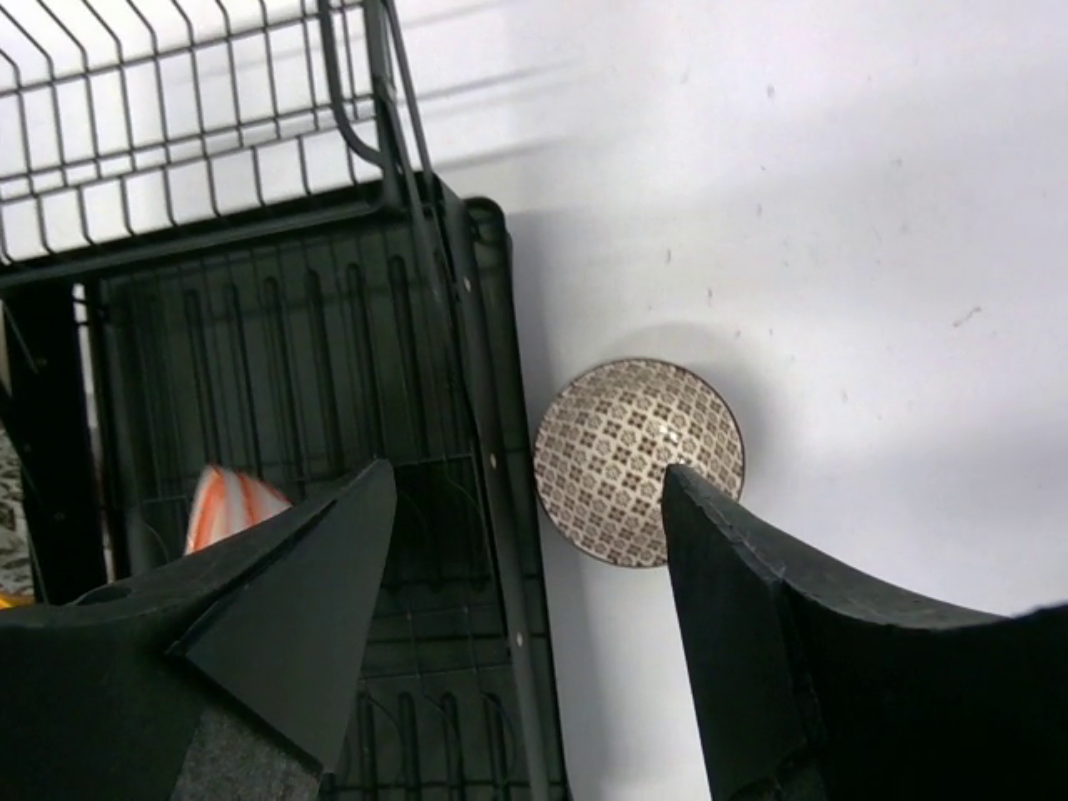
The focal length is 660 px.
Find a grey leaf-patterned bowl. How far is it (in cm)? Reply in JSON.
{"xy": [631, 418], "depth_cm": 38.9}
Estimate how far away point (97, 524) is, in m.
0.425
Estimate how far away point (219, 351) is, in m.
0.439
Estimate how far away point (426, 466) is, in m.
0.419
